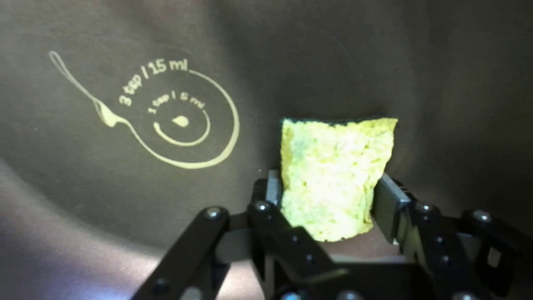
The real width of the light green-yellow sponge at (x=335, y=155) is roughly 4.7 centimetres.
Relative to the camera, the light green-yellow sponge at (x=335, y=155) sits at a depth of 13.8 centimetres.
